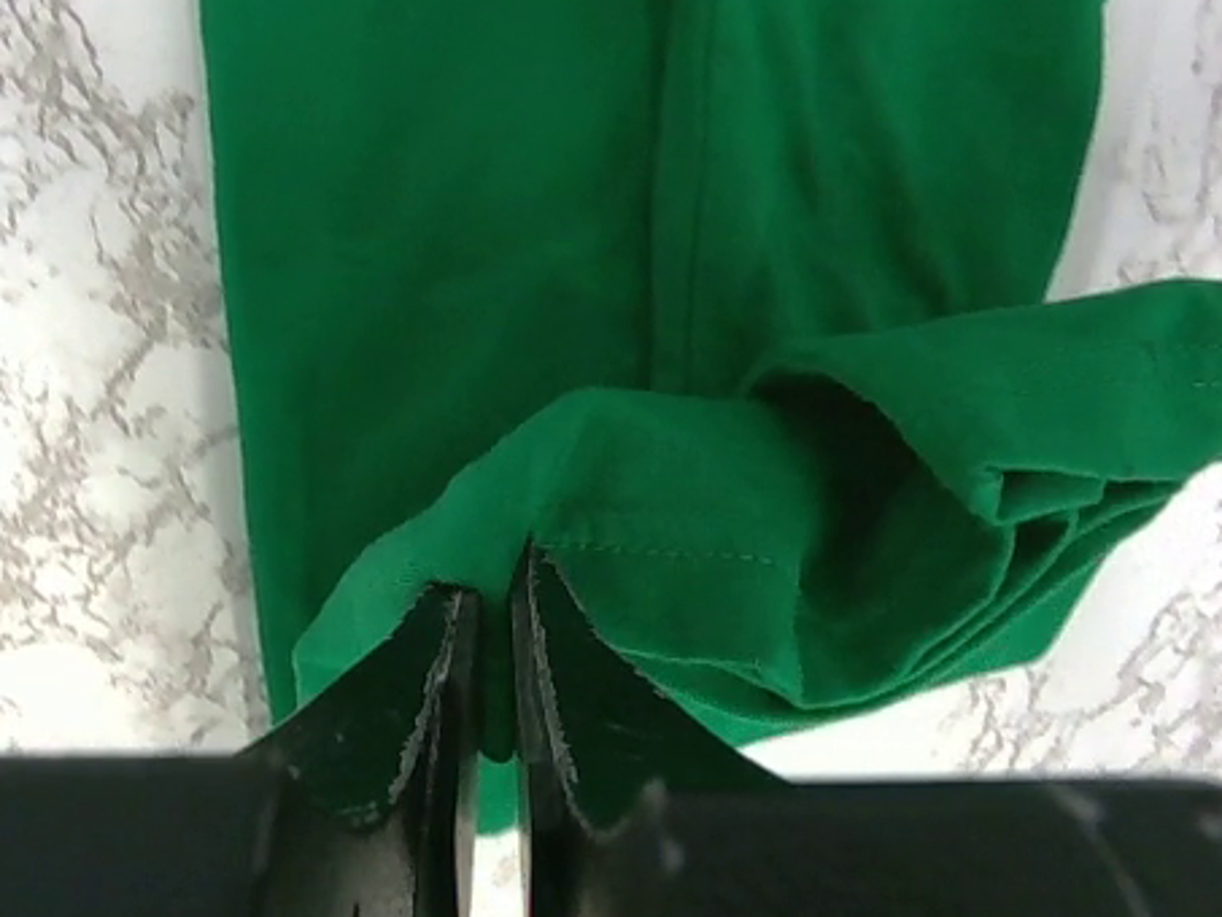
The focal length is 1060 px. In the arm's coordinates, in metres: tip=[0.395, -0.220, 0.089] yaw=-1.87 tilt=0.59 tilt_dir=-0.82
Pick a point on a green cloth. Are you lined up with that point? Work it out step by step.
Green cloth: at (648, 122)
Spot straight below the gripper: (388, 413)
Offset right in the picture ≈ 0.054 m
Offset up in the picture ≈ 0.053 m
Picture right, in the arm's axes = (cos(yaw), sin(yaw)) = (cos(-1.87), sin(-1.87)) = (-0.295, -0.956)
Picture up, in the arm's axes = (-sin(yaw), cos(yaw)) = (0.956, -0.295)
Move = offset right * picture right + offset up * picture up = 0.054 * (-0.295, -0.956) + 0.053 * (0.956, -0.295) = (0.035, -0.067) m
Target = tip + move = (0.395, -0.220) + (0.035, -0.067) = (0.430, -0.287) m
Length of the move = sqrt(0.035^2 + (-0.067)^2) = 0.076 m
Lined up (within 0.02 m)? 0.076 >= 0.02, so no
